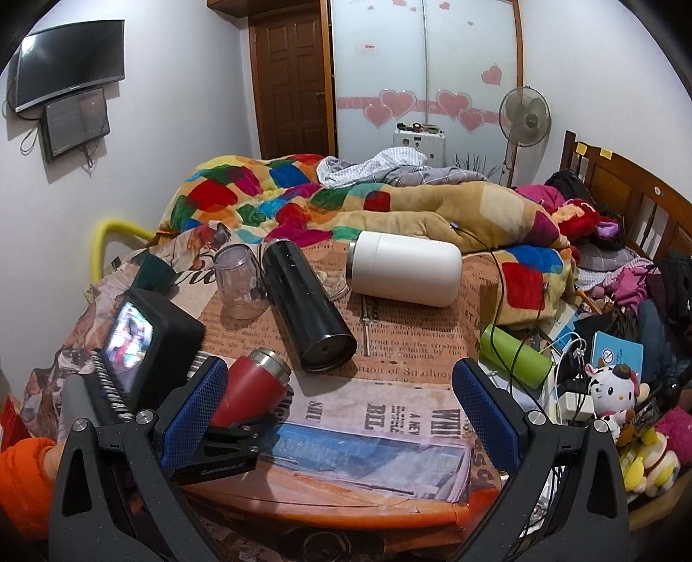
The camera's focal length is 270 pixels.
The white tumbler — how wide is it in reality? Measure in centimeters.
7.8cm
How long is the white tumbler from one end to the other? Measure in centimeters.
13.9cm
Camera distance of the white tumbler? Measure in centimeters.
30.9cm
